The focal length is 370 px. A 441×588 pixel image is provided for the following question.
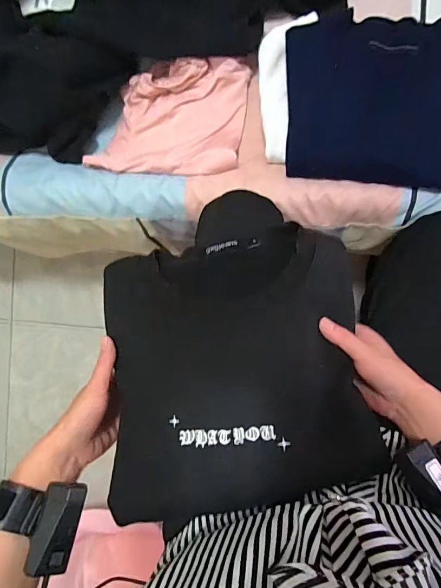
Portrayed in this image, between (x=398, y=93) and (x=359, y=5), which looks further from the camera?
(x=359, y=5)

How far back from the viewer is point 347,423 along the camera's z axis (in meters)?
0.352

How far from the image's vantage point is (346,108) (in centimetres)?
48.8

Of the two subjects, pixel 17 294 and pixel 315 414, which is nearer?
pixel 315 414

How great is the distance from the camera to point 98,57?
570 millimetres

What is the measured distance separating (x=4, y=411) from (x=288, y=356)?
0.977 metres

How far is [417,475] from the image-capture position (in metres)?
0.307

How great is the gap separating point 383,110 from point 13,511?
606mm

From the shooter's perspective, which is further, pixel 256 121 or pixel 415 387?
pixel 256 121

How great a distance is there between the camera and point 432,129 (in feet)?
1.521

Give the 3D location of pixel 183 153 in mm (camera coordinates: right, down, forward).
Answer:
(-54, -211, 564)

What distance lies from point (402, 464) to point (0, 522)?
0.357 meters

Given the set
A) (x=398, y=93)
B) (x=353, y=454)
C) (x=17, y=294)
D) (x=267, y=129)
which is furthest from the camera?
(x=17, y=294)

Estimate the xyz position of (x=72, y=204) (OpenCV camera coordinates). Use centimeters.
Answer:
(-22.8, -13.7, 58.6)

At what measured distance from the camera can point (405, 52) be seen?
466mm

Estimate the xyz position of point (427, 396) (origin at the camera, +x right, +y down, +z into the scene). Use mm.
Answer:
(206, 102, 349)

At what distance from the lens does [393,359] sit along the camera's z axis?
0.368 meters

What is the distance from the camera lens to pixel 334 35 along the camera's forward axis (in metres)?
0.493

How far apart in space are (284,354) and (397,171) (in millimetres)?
314

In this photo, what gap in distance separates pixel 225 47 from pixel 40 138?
317mm

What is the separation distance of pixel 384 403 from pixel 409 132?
1.141 ft

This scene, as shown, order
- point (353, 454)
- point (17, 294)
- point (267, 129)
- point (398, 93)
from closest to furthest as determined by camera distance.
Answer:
point (353, 454), point (398, 93), point (267, 129), point (17, 294)

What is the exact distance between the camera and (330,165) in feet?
1.685
